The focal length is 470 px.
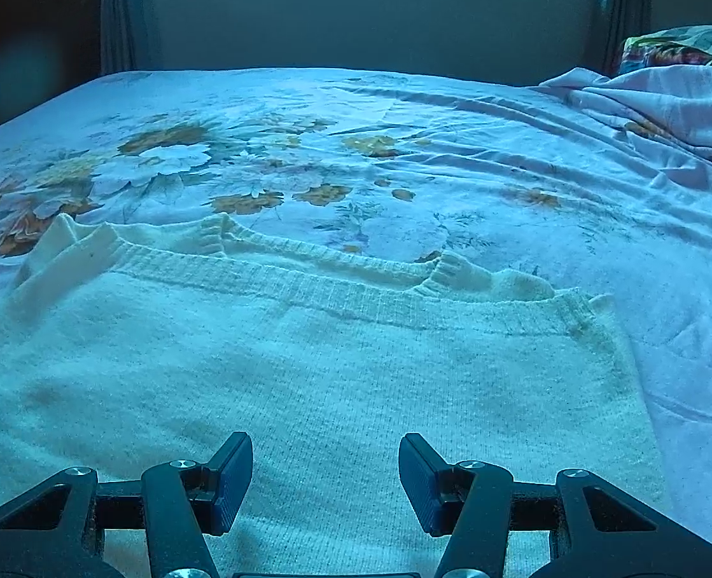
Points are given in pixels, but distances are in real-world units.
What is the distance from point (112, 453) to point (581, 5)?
6.415ft

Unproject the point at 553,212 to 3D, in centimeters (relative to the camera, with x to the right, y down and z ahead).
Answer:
(18.3, -7.3, 41.1)

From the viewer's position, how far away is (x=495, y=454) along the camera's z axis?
0.19 meters

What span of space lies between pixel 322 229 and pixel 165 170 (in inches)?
8.51

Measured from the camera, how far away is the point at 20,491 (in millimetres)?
150

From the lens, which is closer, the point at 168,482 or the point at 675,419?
the point at 168,482

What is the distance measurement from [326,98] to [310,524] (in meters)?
0.71

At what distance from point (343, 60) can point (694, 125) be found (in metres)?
1.35

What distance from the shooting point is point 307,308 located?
275 millimetres

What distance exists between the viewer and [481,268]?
1.069ft

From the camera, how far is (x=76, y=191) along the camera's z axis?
431 mm

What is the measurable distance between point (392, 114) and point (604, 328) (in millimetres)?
514

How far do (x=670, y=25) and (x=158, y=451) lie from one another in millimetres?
2036

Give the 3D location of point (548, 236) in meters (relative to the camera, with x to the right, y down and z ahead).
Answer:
(0.158, -0.045, 0.366)

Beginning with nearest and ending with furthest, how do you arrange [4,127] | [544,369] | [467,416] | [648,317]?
[467,416] → [544,369] → [648,317] → [4,127]

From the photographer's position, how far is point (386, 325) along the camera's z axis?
268 millimetres

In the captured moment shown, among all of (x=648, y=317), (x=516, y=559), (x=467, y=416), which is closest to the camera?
(x=516, y=559)

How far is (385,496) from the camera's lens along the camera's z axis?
0.569 feet

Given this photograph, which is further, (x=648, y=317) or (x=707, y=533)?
(x=648, y=317)

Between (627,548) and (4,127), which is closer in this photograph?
(627,548)

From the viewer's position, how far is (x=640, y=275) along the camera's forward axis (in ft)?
1.06

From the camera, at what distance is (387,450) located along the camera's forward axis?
0.635 feet

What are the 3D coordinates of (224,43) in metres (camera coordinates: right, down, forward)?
(-0.503, -0.987, 1.660)
